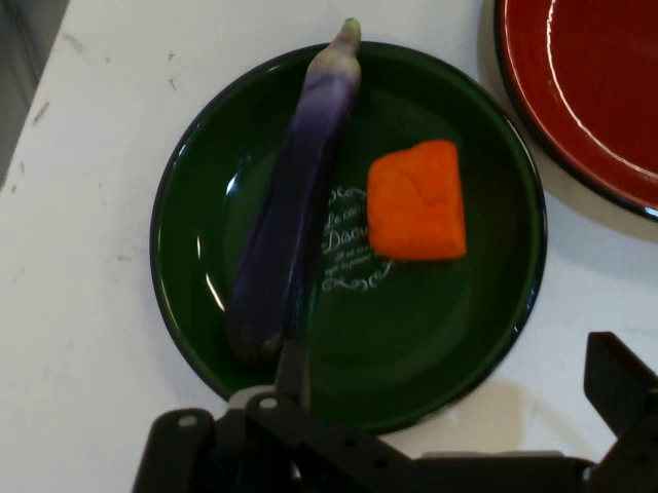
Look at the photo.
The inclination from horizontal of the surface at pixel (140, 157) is 0°.
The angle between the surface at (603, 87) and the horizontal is 7°.
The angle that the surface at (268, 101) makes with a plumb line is 31°.
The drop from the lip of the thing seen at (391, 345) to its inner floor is 31 mm.
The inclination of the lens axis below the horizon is 75°.
